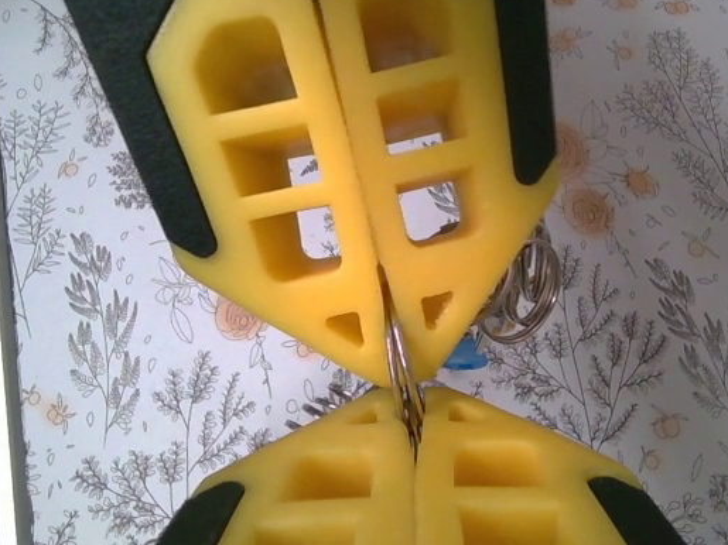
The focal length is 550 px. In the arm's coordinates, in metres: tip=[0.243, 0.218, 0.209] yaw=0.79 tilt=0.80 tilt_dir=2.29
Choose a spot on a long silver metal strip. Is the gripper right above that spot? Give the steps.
Long silver metal strip: pixel (2, 510)
Going straight down, the gripper lands at: (383, 412)
Gap right in the image ≈ -0.176 m
Gap up in the image ≈ -0.041 m
Image right, in the arm's axes = (cos(yaw), sin(yaw)) = (cos(0.79), sin(0.79)) = (0.704, 0.710)
Image up, in the arm's axes = (-sin(yaw), cos(yaw)) = (-0.710, 0.704)
Move = gap right · image right + gap up · image up = -0.176 · (0.704, 0.710) + (-0.041) · (-0.710, 0.704) = (-0.095, -0.154) m
New position = tip + move = (0.243, 0.218) + (-0.095, -0.154) = (0.148, 0.064) m
Distance to move = √((-0.095)² + (-0.154)²) = 0.181 m
Lined up (within 0.02 m)? 0.181 ≥ 0.02, so no
